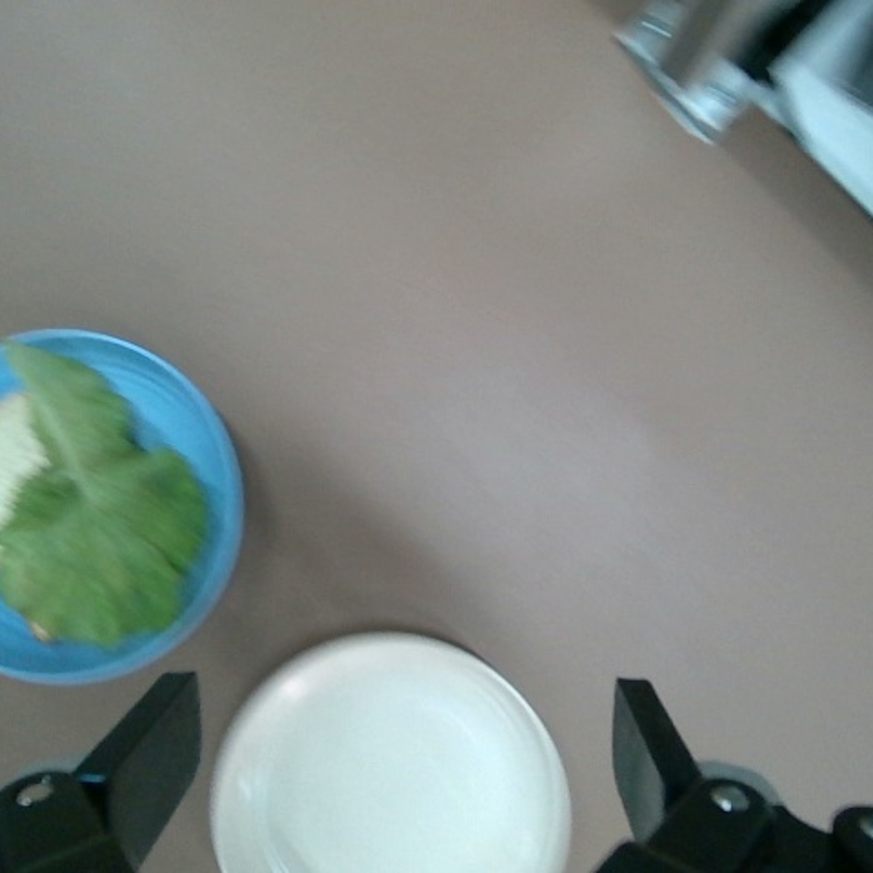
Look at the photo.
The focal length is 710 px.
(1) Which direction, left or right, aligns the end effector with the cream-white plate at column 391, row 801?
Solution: left
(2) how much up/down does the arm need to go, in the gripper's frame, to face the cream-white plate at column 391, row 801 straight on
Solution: down by 183 mm
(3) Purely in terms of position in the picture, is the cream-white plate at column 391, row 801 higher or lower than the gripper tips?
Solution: lower
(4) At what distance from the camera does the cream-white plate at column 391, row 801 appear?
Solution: about 415 mm
